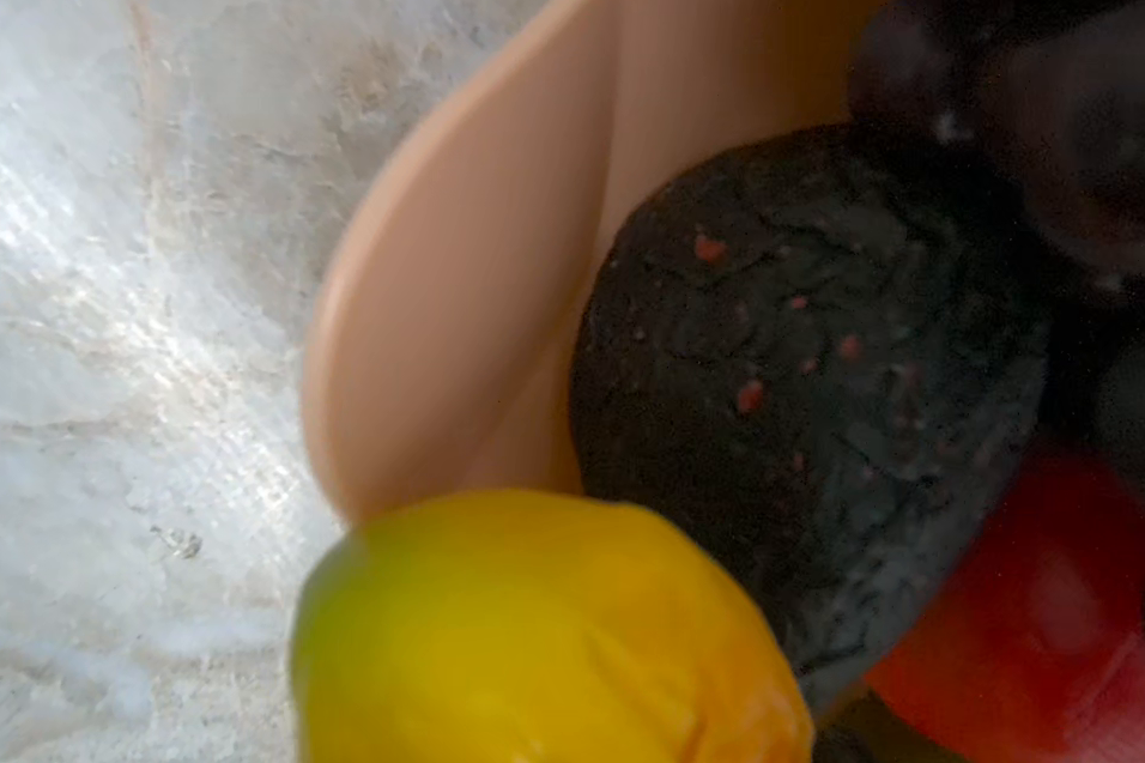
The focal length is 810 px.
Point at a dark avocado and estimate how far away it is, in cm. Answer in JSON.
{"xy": [813, 334], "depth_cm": 9.1}
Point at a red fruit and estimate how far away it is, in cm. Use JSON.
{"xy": [1029, 679], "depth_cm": 10.5}
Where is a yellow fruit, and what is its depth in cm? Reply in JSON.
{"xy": [565, 758], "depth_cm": 6.5}
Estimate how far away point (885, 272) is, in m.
0.089
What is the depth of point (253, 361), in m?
0.138
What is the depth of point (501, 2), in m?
0.130
